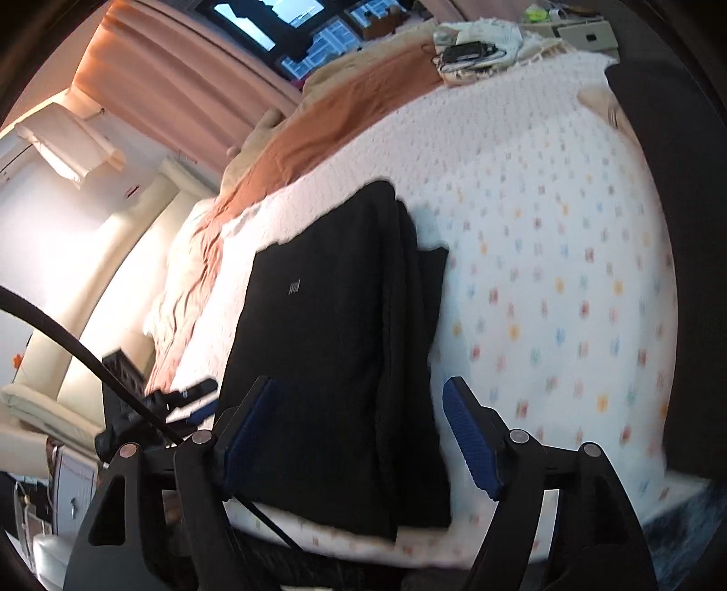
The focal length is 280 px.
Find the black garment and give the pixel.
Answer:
[336, 337]

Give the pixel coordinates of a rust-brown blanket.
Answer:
(336, 123)

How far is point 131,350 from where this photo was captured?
938mm
